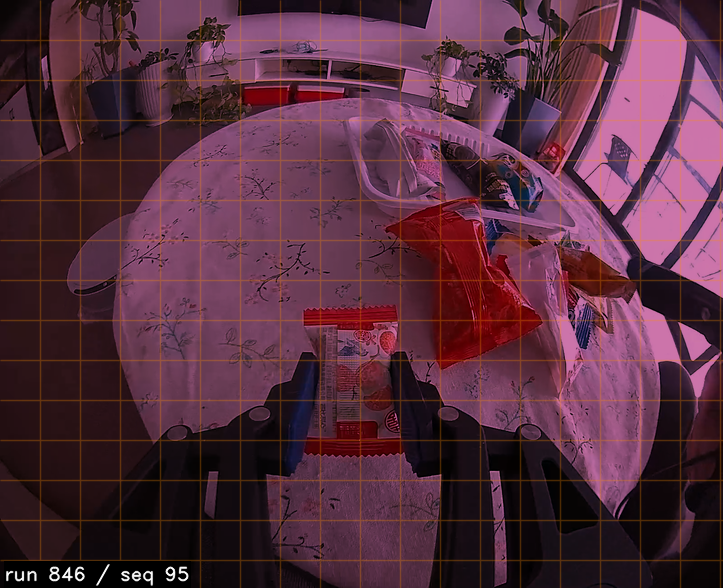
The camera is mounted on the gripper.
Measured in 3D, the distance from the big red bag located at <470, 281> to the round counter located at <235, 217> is 191 mm.
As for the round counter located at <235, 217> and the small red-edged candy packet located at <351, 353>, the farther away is the round counter.
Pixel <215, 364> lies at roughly 144 mm from the camera.
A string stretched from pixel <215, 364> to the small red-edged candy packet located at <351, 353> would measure 85 mm.
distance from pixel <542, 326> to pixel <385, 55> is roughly 2247 mm
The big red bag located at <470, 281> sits 158 mm from the camera.
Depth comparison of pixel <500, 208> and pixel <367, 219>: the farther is pixel <500, 208>.
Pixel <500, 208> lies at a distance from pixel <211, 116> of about 1871 mm.
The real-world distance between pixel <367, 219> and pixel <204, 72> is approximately 1983 mm.
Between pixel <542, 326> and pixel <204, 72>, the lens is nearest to pixel <542, 326>.
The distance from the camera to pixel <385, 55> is 1533 mm.
